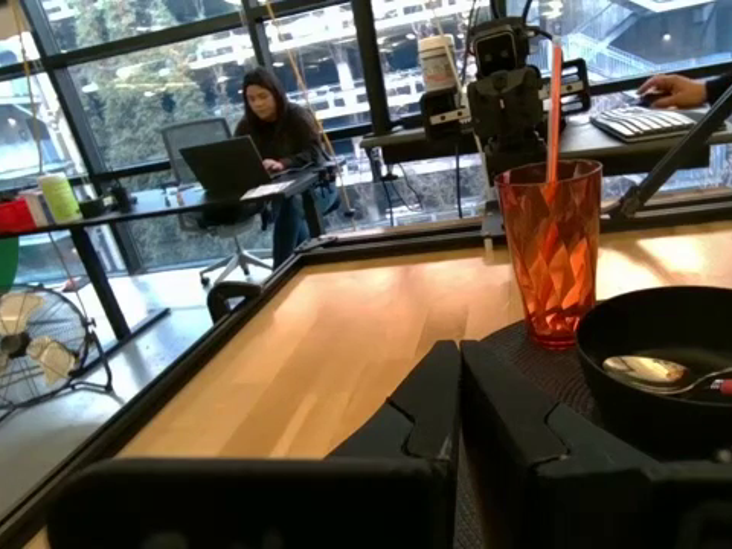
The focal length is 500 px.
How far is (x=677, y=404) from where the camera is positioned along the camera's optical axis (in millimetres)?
247

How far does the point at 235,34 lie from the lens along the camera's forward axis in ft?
10.887

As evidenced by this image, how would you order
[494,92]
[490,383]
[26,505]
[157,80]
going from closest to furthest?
1. [490,383]
2. [26,505]
3. [494,92]
4. [157,80]

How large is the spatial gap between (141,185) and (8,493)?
243.5cm

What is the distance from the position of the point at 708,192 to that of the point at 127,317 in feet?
10.499

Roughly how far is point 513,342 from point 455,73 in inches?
47.11

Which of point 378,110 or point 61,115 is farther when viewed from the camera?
point 61,115

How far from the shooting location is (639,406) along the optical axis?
27.0 centimetres

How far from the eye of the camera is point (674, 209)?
66.1 centimetres

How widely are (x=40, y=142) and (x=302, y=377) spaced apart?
4.060 metres

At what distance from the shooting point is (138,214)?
2194 millimetres

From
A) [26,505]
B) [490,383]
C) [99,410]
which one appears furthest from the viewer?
[99,410]

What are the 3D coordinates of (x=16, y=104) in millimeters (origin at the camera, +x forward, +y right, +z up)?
(3696, -2443, 1193)

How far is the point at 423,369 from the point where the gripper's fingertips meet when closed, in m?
0.024

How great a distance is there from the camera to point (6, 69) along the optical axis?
3.622 meters

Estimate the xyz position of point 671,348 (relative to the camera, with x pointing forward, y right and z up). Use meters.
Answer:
(0.355, 0.234, -0.057)

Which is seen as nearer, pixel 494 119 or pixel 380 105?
pixel 494 119

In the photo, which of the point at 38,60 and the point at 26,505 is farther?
the point at 38,60

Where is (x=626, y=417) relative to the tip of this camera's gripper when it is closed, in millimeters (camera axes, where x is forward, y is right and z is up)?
(179, 139, -68)

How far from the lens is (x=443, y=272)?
2.179ft

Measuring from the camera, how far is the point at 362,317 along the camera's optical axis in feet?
1.916

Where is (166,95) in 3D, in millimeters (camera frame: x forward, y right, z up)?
(3519, -1353, 1228)

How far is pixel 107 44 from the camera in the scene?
3.465m

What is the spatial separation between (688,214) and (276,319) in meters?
0.580

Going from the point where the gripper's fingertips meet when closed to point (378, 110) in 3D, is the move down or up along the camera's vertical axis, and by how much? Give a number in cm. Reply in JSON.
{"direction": "up", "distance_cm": 41.3}

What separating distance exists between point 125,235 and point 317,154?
187.4 cm

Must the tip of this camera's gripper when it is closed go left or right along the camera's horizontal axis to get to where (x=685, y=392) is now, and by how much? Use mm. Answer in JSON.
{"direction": "right", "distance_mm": 193}
